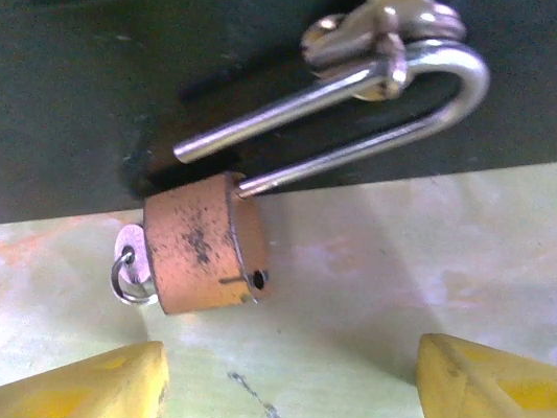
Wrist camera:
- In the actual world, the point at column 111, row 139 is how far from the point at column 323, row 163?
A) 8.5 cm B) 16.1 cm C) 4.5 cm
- C
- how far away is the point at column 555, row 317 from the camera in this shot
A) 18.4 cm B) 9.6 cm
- B
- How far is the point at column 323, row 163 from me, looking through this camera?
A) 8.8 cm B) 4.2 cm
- A
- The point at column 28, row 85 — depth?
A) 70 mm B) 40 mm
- A
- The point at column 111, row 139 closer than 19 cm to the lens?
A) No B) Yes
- B
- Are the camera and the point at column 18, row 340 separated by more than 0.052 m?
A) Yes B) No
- A
